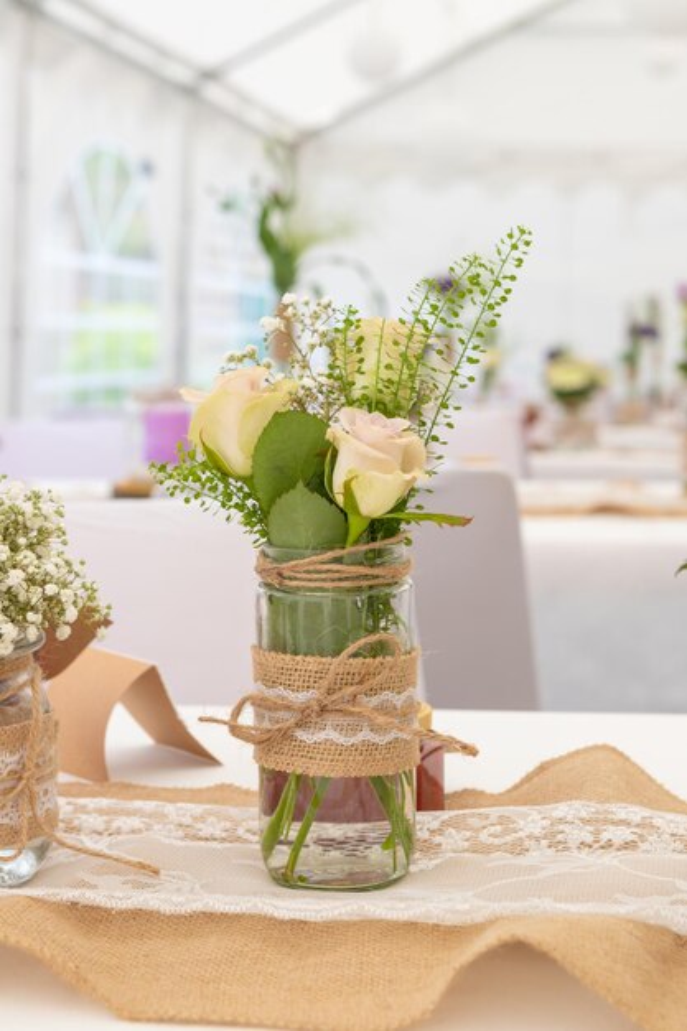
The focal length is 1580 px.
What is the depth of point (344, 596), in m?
0.823
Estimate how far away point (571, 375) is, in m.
4.262
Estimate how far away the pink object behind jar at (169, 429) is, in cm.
260.4
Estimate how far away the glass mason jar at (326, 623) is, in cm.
82.5
